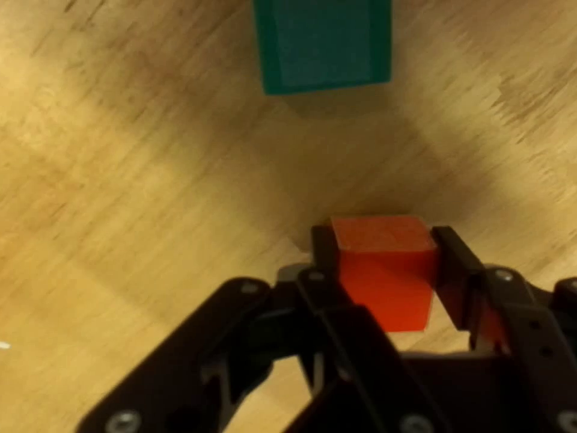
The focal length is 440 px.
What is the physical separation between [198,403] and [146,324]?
11.9 centimetres

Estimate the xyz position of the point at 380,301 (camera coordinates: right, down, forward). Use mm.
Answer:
(33, 30, 155)

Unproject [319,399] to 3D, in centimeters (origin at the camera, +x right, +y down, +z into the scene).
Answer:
(0.6, 3.5, 8.4)

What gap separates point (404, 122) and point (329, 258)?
6.0 centimetres

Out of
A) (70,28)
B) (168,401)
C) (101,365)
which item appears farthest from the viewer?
(101,365)

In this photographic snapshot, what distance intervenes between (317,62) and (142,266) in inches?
4.25

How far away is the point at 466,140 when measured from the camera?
0.537ft

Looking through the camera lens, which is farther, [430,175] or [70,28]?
[430,175]

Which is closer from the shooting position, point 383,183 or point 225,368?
point 225,368

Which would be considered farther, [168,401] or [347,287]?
[347,287]

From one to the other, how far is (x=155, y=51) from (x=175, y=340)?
3.73 inches

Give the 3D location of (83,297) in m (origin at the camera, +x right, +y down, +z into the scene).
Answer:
(-0.083, 0.033, 0.184)

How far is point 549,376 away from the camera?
0.076 m

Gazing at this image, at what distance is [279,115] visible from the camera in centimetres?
15.6

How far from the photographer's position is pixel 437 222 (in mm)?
179

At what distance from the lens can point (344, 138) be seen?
16.1 centimetres

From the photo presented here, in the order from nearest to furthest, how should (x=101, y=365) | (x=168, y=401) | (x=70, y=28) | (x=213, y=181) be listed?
1. (x=168, y=401)
2. (x=70, y=28)
3. (x=213, y=181)
4. (x=101, y=365)

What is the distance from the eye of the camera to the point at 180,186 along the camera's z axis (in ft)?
0.543

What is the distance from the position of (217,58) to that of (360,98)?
0.050 meters

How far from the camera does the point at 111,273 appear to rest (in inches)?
7.09

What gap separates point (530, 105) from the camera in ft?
0.522

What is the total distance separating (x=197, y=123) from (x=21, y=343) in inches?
4.89

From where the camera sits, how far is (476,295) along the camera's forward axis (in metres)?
0.126
